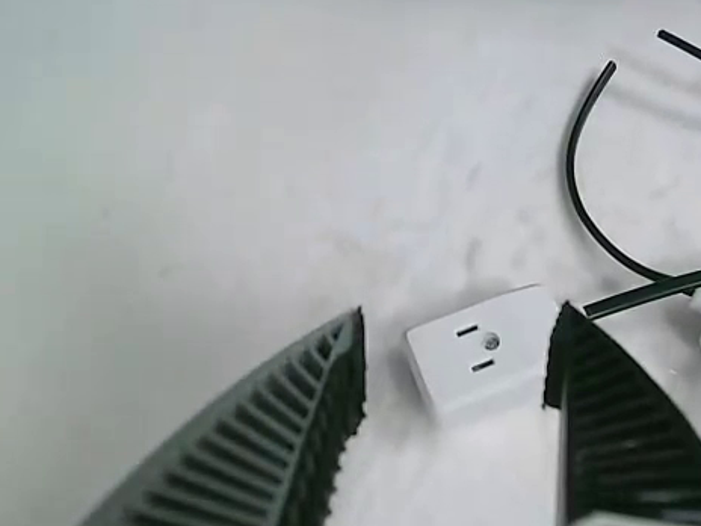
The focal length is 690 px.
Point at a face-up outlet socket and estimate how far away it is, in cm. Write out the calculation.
Pixel: (479, 354)
Edge pixels: (472, 306), (507, 401)
Span in pixels = sqrt((507 - 472)^2 + (401 - 306)^2) = 101 px
Actual span: about 2.6 cm
Depth = focal length * actual span / span in pixels = 690 * 2.6 / 101 = 17.8 cm
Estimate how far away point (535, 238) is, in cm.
21.9
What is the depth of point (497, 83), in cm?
25.3
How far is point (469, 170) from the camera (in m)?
0.233
